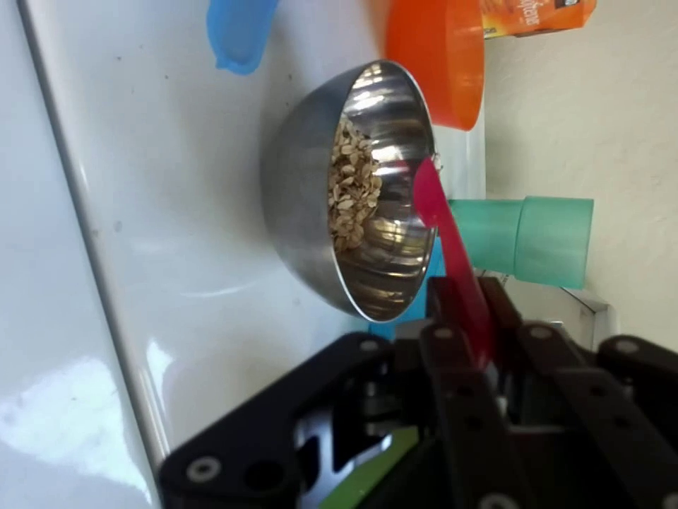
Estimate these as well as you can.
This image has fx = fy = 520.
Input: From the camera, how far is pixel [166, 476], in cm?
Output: Somewhere near 8.2 cm.
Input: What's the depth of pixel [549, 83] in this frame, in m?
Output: About 0.682 m from the camera.
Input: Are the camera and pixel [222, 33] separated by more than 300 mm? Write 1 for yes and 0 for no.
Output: 0
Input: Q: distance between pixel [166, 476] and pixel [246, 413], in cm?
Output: About 2.0 cm.
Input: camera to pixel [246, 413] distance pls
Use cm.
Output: Maybe 9.8 cm.
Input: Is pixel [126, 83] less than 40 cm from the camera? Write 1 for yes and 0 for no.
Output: 1
